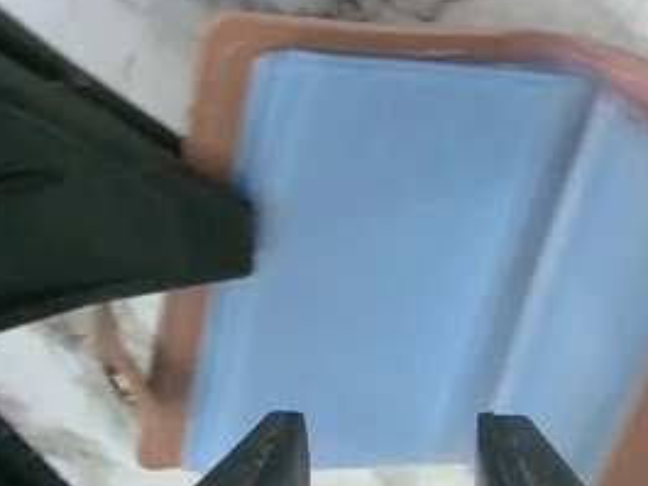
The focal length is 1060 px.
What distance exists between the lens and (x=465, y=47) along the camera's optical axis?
199 mm

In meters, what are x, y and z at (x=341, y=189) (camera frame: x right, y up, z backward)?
(0.004, 0.009, -0.192)

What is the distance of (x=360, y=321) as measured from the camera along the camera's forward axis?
209mm

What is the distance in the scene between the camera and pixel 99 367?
0.335 metres

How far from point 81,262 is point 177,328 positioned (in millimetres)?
28

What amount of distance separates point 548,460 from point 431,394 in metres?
0.107

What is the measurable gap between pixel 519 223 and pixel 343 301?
0.125 ft

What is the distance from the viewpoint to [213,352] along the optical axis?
205 mm

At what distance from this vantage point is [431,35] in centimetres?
19.3

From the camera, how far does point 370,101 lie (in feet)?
0.606

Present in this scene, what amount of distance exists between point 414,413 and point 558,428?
0.031 m

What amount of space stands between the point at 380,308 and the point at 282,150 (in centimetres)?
4.1

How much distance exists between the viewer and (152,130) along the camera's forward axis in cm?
18.7

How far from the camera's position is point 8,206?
0.176 metres

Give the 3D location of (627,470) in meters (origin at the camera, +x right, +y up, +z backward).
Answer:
(0.068, -0.051, -0.230)

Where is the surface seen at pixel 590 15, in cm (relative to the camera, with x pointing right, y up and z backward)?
(5.4, 4.6, -21.1)

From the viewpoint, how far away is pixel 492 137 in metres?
0.197
